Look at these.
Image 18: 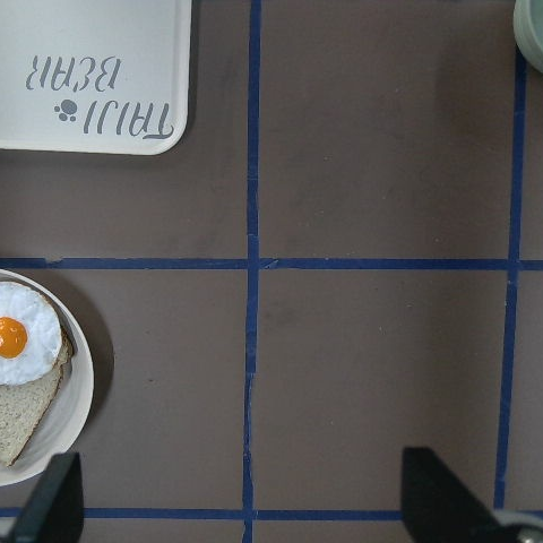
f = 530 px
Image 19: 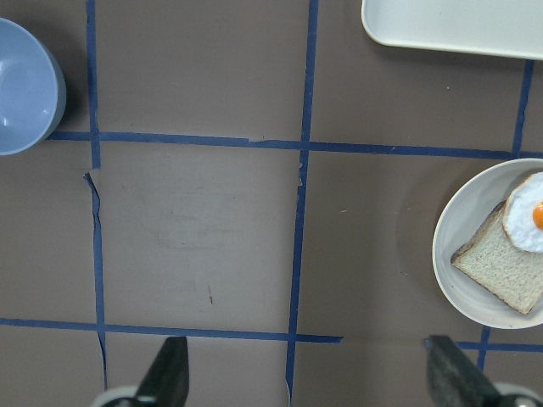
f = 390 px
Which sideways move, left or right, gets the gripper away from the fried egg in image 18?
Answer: Right.
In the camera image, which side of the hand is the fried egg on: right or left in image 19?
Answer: Right.
